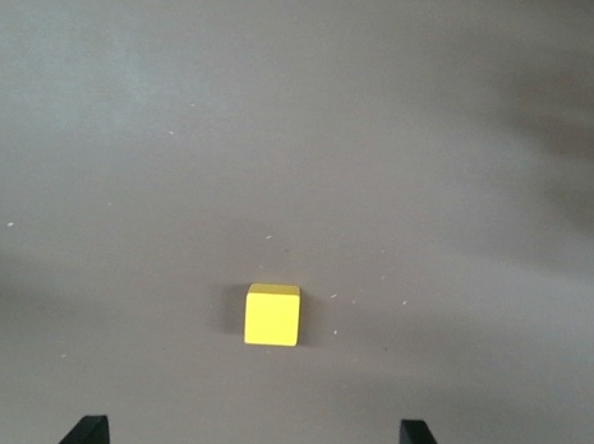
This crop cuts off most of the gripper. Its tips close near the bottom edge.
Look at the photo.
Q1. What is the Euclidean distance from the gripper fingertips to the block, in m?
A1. 0.298m

